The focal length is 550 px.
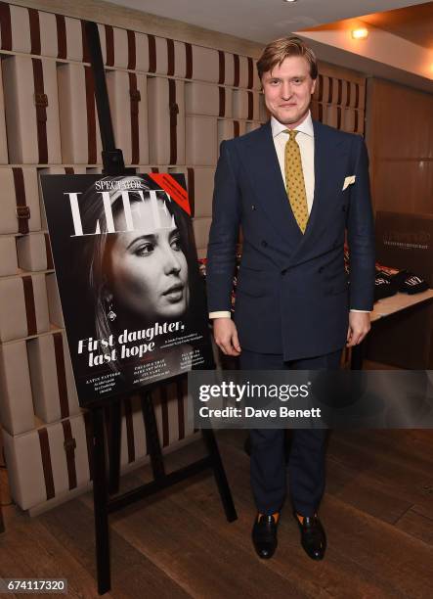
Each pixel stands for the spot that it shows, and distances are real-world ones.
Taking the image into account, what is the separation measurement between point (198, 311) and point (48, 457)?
0.92 m

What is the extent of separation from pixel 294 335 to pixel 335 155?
0.61 meters

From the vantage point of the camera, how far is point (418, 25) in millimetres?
3521

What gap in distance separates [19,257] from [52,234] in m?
0.51

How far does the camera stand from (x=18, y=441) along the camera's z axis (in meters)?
2.22

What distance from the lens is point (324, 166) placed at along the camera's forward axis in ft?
5.89

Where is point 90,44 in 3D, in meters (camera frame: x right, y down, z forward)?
(-0.46, -0.93, 2.00)

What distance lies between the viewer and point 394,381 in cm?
362

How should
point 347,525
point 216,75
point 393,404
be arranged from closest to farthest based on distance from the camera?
1. point 347,525
2. point 216,75
3. point 393,404

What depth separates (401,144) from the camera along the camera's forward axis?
4.38m

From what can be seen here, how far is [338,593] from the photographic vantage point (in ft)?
6.07

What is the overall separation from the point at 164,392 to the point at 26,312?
0.86 m

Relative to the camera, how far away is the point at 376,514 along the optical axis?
228cm

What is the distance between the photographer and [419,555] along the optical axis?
2.03m

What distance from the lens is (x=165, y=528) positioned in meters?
2.22

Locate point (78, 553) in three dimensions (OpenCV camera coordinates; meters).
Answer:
(-0.52, 0.96, 2.08)

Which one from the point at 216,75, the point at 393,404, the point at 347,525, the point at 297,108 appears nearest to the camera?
the point at 297,108

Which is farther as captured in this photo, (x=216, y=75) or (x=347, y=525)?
(x=216, y=75)

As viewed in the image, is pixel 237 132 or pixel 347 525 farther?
pixel 237 132

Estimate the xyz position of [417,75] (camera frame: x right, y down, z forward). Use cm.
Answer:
(146, -161, 396)

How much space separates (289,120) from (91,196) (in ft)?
2.31

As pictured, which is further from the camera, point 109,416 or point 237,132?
point 237,132

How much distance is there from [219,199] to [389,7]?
1.28 meters
